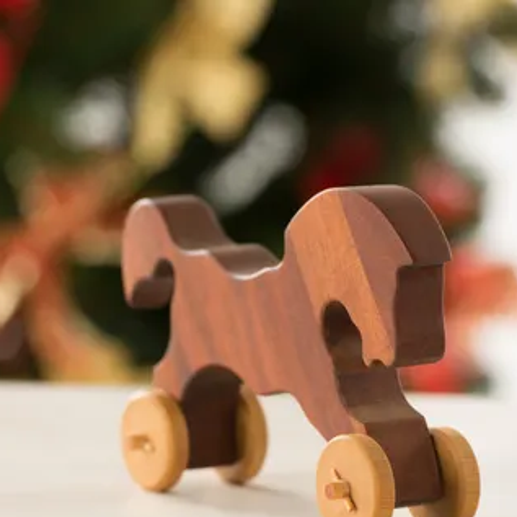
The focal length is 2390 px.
the wooden horse toy near (299, 353) depth value: 68.1 cm
more distant: the spot at pixel (150, 269) or the spot at pixel (61, 315): the spot at pixel (61, 315)
Euclidean distance the spot at pixel (61, 315) to the wooden horse toy near (299, 353): 28.7 cm
estimated depth of the spot at pixel (224, 36): 94.7 cm
